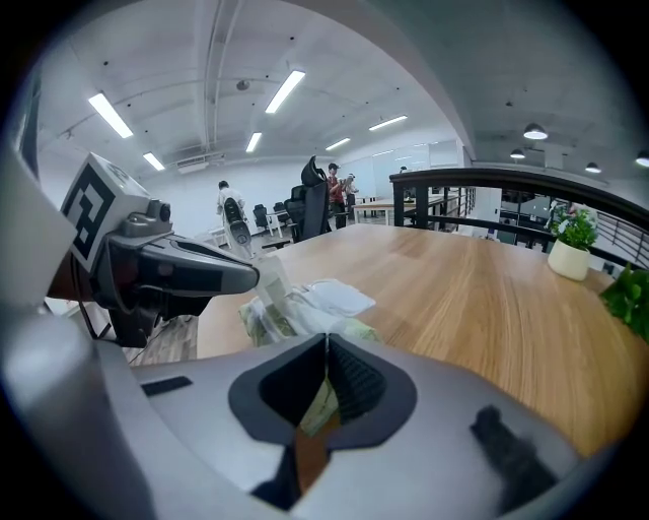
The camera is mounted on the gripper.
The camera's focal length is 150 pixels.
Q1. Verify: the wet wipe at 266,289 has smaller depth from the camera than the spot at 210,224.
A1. yep

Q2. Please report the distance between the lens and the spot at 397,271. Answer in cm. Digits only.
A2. 33

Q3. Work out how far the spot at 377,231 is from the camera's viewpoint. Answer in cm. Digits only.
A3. 66

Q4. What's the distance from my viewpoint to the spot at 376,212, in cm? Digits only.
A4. 538

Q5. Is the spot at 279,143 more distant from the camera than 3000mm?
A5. yep

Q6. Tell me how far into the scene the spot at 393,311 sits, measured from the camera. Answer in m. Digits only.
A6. 0.22

